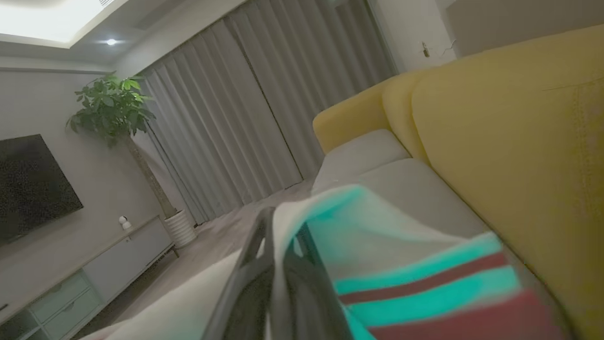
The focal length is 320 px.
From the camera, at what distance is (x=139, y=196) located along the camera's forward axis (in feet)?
11.27

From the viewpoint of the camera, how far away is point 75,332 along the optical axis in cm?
189.2

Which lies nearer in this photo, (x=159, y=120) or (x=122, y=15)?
(x=122, y=15)

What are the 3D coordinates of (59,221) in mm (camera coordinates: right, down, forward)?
(-2031, 428, 2469)

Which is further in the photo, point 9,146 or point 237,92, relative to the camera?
point 237,92

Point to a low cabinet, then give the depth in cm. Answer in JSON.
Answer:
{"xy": [76, 295], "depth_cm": 200.4}

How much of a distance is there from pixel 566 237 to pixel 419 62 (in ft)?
6.97

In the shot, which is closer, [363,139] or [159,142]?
[363,139]

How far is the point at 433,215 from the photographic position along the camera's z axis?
0.89m

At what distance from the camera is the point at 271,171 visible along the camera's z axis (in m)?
3.96

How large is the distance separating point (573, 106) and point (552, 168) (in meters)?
0.09

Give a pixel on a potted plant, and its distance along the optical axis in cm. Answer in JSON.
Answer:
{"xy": [111, 107], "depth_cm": 309.0}

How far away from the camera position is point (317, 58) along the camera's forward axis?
361.6 cm

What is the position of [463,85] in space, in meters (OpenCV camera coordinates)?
(0.379, -0.198, 0.791)

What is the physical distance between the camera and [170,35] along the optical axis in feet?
12.15

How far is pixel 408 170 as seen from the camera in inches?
52.93

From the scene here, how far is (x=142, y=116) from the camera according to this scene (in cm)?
333.8

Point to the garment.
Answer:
(444, 326)

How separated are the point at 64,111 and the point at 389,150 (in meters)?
3.08

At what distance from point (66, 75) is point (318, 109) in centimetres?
273.9
